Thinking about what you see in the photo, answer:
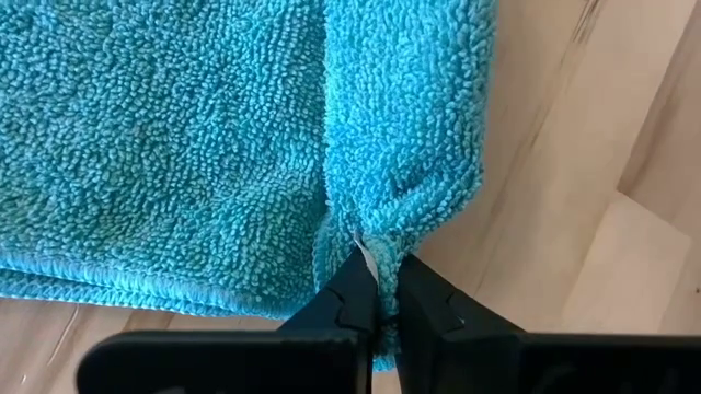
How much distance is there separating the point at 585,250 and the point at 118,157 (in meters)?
0.150

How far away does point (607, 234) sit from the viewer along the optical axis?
118 mm

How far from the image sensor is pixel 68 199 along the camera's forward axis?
0.100 metres

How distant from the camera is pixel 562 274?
0.116 m

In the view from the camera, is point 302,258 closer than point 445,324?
No

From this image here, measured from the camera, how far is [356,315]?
0.064m

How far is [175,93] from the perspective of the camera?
107 millimetres

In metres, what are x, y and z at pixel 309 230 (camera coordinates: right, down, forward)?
(-0.014, 0.009, 0.111)

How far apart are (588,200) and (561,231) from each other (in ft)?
0.046

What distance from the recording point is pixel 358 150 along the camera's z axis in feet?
0.350

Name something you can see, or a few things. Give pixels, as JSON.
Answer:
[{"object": "thick band", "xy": [405, 109]}]

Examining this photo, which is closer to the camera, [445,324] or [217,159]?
[445,324]

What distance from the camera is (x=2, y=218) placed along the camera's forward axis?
9.7 cm

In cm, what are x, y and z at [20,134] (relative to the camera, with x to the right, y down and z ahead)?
(-9.4, -1.9, 9.9)

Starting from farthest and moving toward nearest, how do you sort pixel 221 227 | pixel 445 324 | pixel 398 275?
pixel 221 227, pixel 398 275, pixel 445 324

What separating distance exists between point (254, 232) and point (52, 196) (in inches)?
2.27

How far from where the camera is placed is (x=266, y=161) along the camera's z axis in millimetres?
112

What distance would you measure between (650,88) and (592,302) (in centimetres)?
7.6
